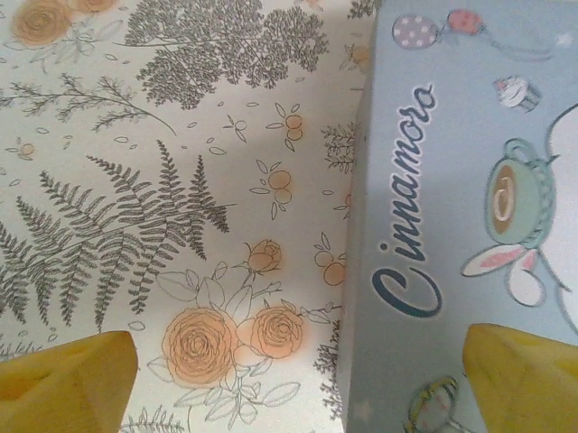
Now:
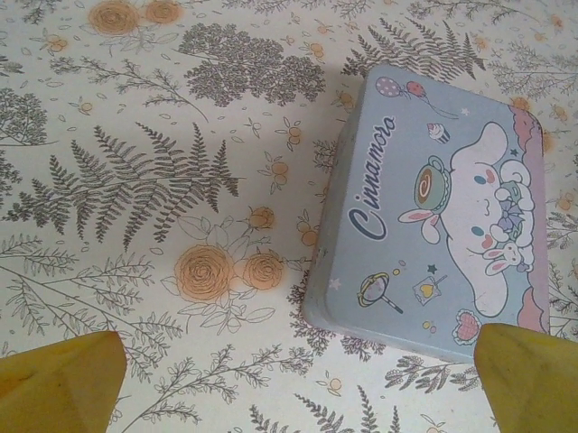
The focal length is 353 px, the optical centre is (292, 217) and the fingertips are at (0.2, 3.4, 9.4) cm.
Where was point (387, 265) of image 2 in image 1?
[452, 361]
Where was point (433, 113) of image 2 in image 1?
[504, 58]
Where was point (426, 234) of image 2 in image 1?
[517, 291]
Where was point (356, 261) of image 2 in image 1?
[394, 363]
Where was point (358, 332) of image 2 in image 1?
out of view
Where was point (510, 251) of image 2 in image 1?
out of view
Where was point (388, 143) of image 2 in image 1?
[427, 135]
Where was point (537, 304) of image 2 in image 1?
out of view
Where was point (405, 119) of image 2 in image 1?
[452, 83]
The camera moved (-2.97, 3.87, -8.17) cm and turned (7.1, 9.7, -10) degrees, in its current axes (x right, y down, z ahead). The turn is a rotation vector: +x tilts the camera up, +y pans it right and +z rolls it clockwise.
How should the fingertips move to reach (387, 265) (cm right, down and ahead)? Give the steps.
Same point in image 1: (452, 361)
Lens distortion: small
Corrected for the turn = (452, 361) rotated by (-7.1, -9.7, 10) degrees = (362, 426)
Parallax in y = 426 - 265 = 161 px
Pixels from centre = 426 - 217 = 209 px
Depth = (focal length · move down - pixels from centre · move ahead) / parallax = (353 · 3.87 - 209 · (-8.17)) / 161 = (1366.11 - (-1707.53)) / 161 = 3073.64 / 161 = 19.1 cm
Right of the camera = (x - centre x) · depth / focal length = (387 - 292) · 19.1 / 353 = 5.1 cm
Down from the camera = (y - centre y) · depth / focal length = (265 - 217) · 19.1 / 353 = 2.6 cm
Offset = (right, down, depth) - fingertips = (5.1, 2.6, 19.1) - (0.2, 3.4, 9.4) = (4.9, -0.8, 9.7) cm
If I closed now, would that point be between the fingertips? no
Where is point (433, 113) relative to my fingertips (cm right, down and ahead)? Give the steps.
Same point in image 1: (504, 58)
Lens distortion: small
Corrected for the turn = (504, 58) rotated by (-7.1, -9.7, 10) degrees = (441, 148)
Parallax in y = 148 - 113 = 35 px
Pixels from centre = 148 - 217 = -69 px
Depth = (focal length · move down - pixels from centre · move ahead) / parallax = (353 · 3.87 - (-69) · (-8.17)) / 35 = (1366.11 - 563.73) / 35 = 802.38 / 35 = 22.9 cm
Right of the camera = (x - centre x) · depth / focal length = (433 - 292) · 22.9 / 353 = 9.1 cm
Down from the camera = (y - centre y) · depth / focal length = (113 - 217) · 22.9 / 353 = -6.7 cm
Offset = (right, down, depth) - fingertips = (9.1, -6.7, 22.9) - (0.2, 3.4, 9.4) = (8.9, -10.1, 13.5) cm
If I closed now, would that point be between the fingertips? no
